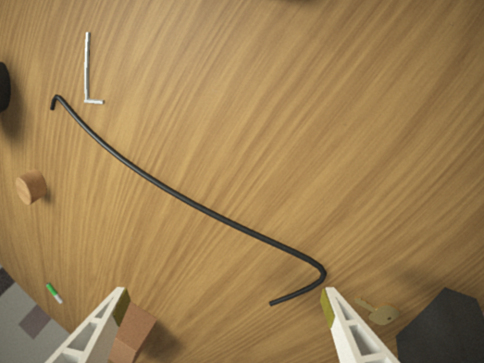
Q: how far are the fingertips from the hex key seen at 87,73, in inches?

7

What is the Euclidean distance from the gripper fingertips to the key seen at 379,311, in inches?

6

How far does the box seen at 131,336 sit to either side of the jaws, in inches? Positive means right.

-5

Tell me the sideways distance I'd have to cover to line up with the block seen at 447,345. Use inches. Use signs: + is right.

6

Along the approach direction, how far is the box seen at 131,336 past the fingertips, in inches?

3

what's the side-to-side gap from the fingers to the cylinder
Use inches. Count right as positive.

-9

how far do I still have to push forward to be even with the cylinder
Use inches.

5

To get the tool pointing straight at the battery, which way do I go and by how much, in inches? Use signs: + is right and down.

[-13, 8]

